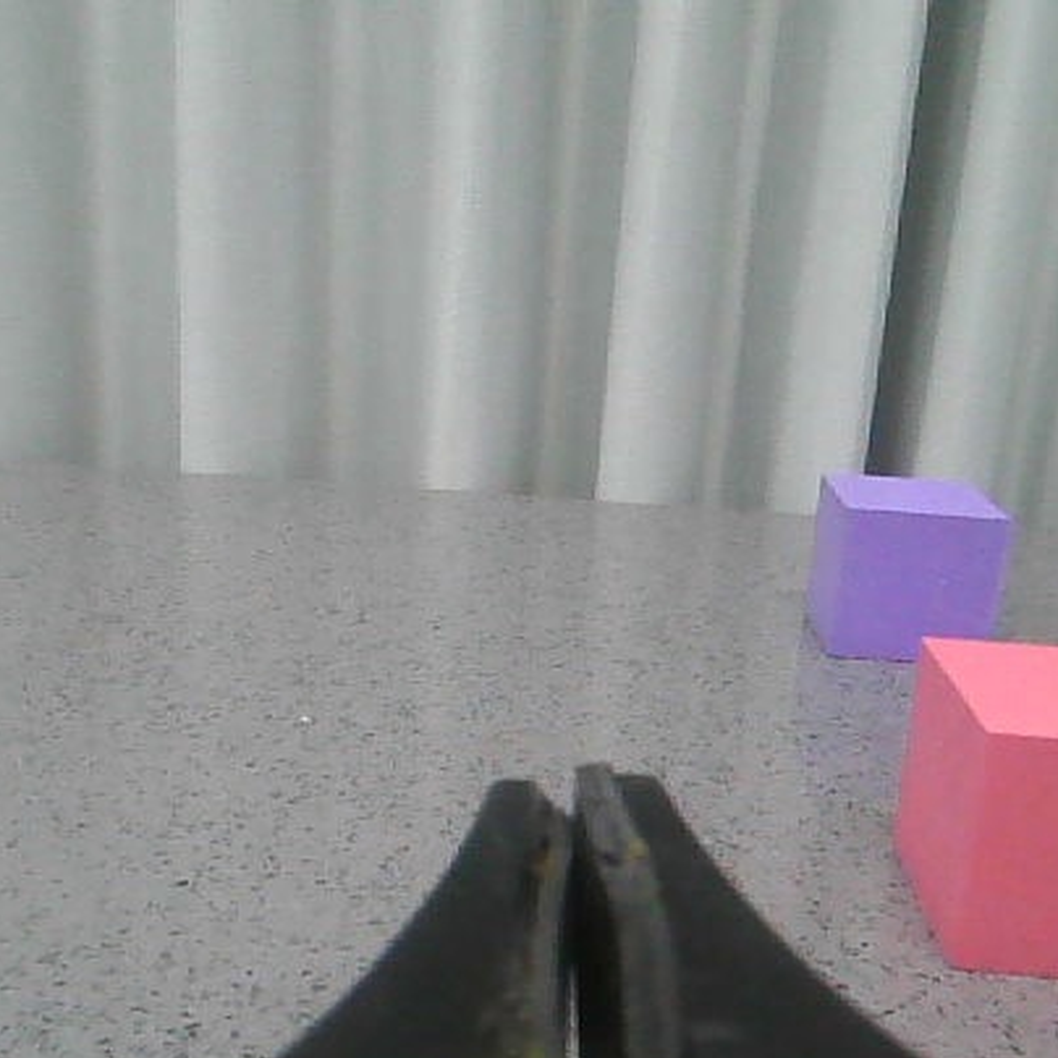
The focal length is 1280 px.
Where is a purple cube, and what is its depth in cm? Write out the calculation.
Position in the image: (912, 551)
Edges: (813, 561), (1001, 576)
Size in pixels = sqrt((1001 - 813)**2 + (576 - 561)**2) = 189 px
Physical size ~ 7.1 cm
Distance = focal length * physical size / size in pixels = 1280 * 7.1 / 189 = 48.1 cm
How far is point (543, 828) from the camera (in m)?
0.11
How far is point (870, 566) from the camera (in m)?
0.48
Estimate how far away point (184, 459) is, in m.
0.70
